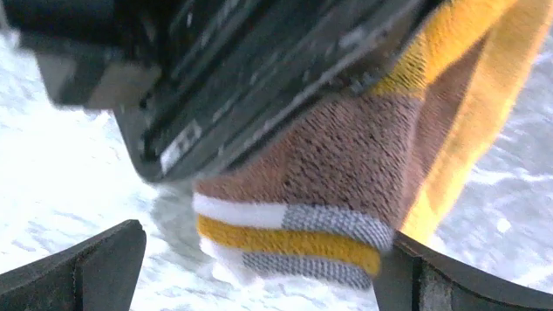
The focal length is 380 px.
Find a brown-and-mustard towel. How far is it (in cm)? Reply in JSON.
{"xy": [360, 176], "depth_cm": 10.3}
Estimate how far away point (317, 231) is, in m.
0.102
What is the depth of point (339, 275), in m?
0.101
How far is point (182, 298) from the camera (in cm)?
17.5
